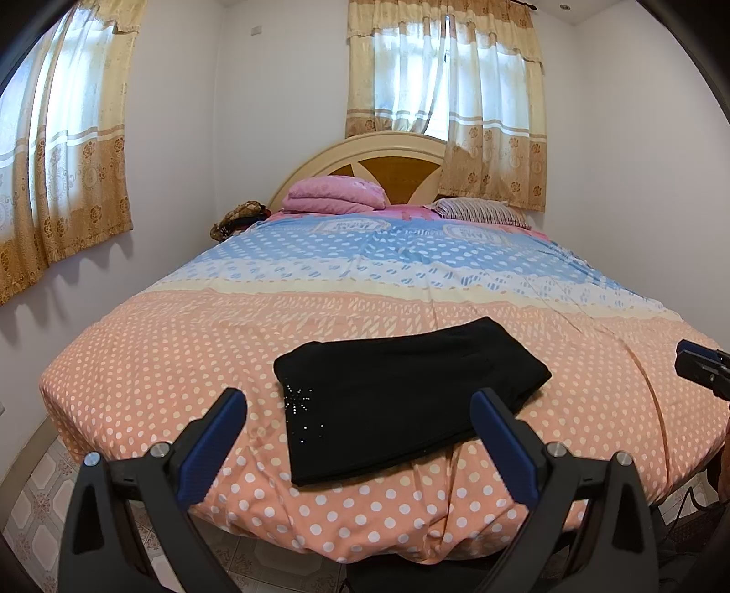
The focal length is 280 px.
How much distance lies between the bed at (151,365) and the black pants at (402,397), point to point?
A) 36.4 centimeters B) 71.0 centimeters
A) 36.4 centimeters
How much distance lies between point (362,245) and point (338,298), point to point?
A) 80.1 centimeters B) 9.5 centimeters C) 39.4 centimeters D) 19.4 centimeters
C) 39.4 centimeters
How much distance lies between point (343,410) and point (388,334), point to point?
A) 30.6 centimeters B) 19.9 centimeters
B) 19.9 centimeters
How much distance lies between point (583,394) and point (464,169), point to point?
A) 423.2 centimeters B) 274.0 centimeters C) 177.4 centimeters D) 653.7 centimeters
C) 177.4 centimeters
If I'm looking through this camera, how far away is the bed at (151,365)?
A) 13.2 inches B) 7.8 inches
A) 13.2 inches
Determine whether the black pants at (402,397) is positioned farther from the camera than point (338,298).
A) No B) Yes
A) No
